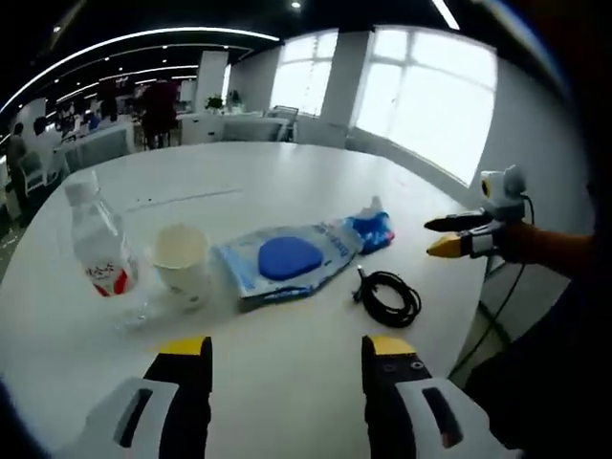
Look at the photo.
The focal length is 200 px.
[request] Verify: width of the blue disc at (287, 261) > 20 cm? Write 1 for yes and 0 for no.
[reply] 0
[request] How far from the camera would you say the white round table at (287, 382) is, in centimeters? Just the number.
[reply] 17.3
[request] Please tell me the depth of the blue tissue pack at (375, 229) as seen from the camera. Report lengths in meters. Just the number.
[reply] 0.382
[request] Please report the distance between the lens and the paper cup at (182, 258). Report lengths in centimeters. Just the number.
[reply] 19.9
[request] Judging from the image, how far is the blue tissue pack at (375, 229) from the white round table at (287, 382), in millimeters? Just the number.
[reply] 313
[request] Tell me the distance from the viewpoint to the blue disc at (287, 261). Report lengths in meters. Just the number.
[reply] 0.286
